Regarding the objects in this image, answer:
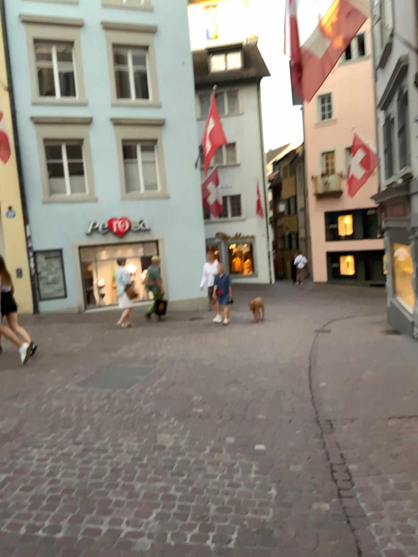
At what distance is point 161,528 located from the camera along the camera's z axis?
2.39m

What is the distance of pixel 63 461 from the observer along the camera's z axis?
3125 mm

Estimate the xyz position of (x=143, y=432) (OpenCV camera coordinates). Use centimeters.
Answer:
(-50, 125, 363)

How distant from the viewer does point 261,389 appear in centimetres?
478

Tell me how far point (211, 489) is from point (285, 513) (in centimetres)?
47

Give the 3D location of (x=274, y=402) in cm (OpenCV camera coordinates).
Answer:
(62, 122, 438)

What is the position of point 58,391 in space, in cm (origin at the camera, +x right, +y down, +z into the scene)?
(-151, 121, 474)

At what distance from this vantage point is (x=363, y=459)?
3.15m

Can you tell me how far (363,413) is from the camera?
13.1 ft

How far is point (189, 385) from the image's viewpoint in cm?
494

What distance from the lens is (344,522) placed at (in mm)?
2439

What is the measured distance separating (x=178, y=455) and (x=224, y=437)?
17.7 inches

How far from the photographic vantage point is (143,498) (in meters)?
2.67

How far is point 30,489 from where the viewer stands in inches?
109
